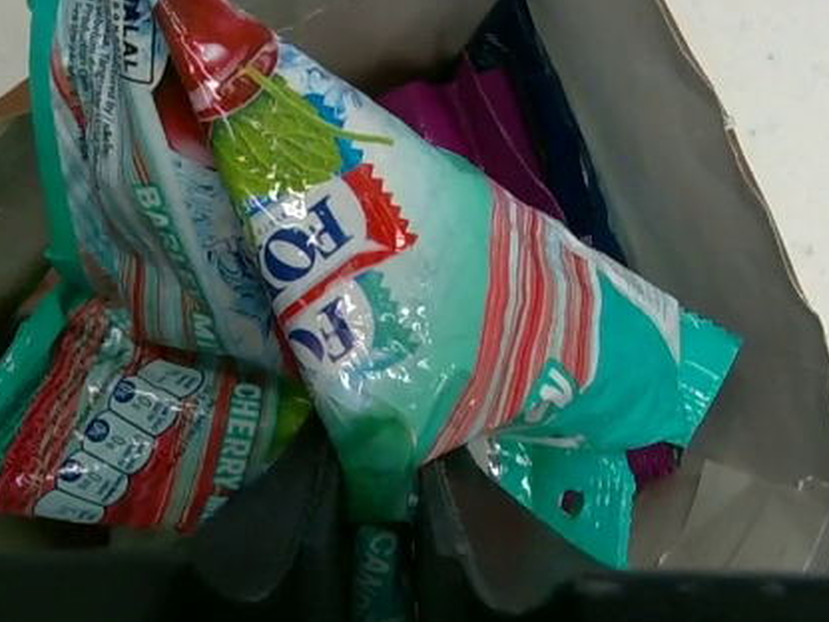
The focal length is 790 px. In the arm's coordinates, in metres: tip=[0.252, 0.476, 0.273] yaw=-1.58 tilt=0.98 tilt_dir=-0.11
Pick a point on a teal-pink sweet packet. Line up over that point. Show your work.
Teal-pink sweet packet: at (393, 306)
Spot straight below the gripper: (381, 421)
Error right in the image ≈ -0.004 m
Error up in the image ≈ 0.018 m
Image right, in the arm's axes = (cos(yaw), sin(yaw)) = (cos(-1.58), sin(-1.58)) = (-0.009, -1.000)
Image up, in the arm's axes = (-sin(yaw), cos(yaw)) = (1.000, -0.009)
Move = error right × image right + error up × image up = -0.004 × (-0.009, -1.000) + 0.018 × (1.000, -0.009) = (0.018, 0.004) m
Target = tip + move = (0.252, 0.476) + (0.018, 0.004) = (0.270, 0.480) m
Length of the move = √(0.018² + 0.004²) = 0.018 m
Lined up before moving (within 0.02 m)? 0.018 < 0.02, so yes
